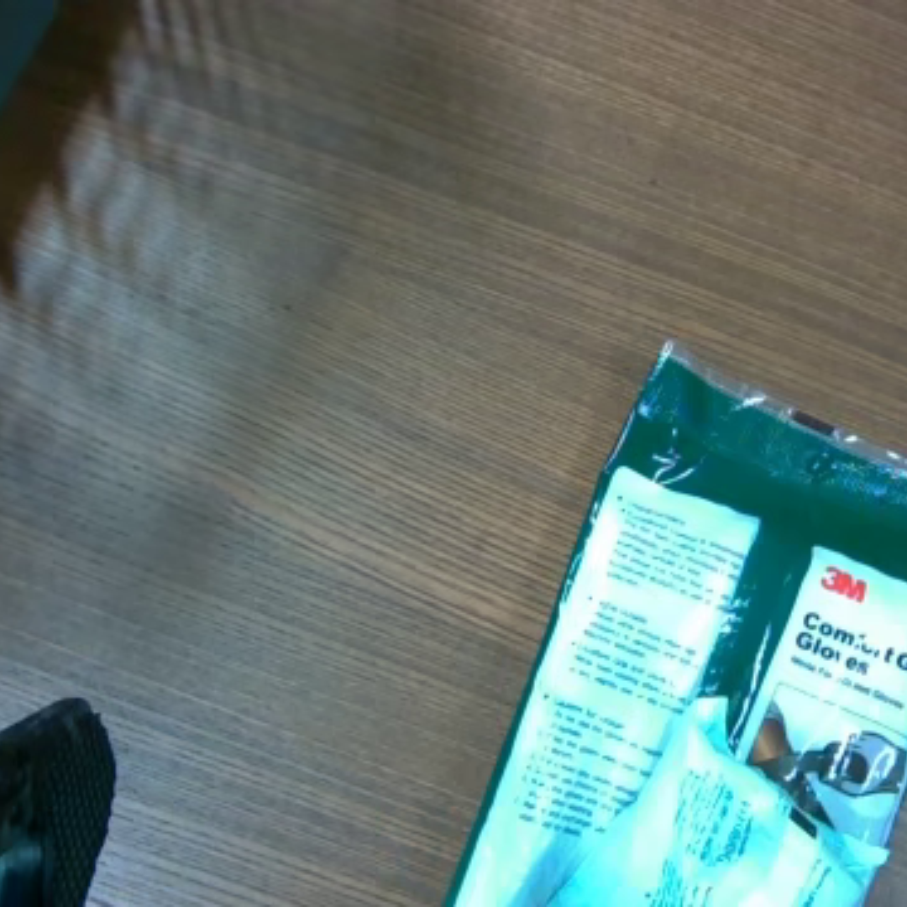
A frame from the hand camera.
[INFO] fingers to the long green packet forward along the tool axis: 15.1 centimetres
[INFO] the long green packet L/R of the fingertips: Right
